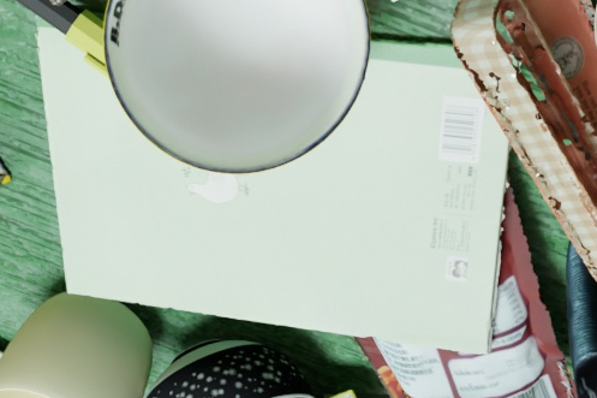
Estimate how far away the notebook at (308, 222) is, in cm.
59.3
